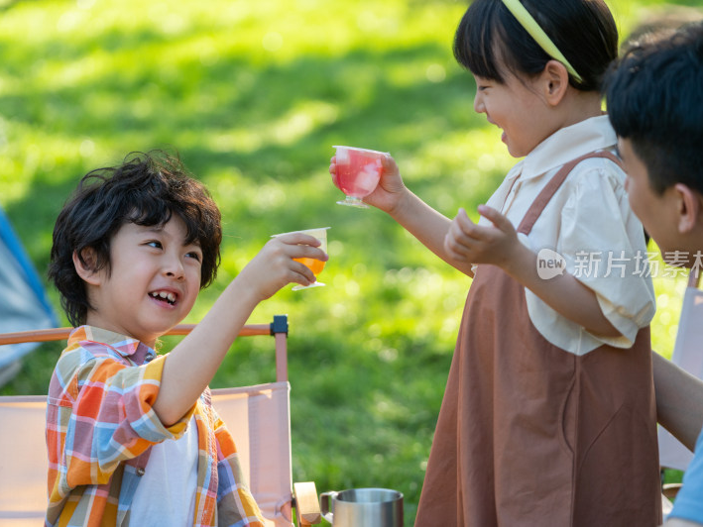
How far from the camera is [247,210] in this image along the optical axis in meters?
12.4

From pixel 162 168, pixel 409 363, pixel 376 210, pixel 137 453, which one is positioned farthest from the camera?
pixel 376 210

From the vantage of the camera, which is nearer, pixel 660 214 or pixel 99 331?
pixel 660 214

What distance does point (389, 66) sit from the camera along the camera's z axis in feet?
57.7

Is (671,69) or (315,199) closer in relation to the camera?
(671,69)

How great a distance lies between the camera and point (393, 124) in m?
15.4

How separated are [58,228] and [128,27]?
14.4 meters

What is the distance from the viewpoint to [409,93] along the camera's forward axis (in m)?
16.6

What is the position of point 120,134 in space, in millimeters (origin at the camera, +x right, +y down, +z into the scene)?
(-1761, -986, 14500)

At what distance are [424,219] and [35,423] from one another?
1300 millimetres

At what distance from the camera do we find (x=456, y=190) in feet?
42.4

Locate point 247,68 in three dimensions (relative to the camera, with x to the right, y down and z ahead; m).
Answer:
(-0.96, -1.79, 17.47)

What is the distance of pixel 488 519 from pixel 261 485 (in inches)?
56.8

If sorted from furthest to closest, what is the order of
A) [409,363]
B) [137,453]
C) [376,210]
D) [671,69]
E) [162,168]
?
1. [376,210]
2. [409,363]
3. [162,168]
4. [137,453]
5. [671,69]

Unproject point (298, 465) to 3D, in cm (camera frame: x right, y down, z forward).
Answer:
(-20, 79, 741)

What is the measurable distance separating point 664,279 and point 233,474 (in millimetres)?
6431

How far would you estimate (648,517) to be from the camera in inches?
158

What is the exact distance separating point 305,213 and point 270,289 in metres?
8.66

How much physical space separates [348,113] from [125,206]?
11305 mm

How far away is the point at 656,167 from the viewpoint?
3.28 meters

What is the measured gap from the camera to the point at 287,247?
3.73 meters

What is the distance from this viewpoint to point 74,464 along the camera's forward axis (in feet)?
12.6

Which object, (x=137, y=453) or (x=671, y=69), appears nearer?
(x=671, y=69)
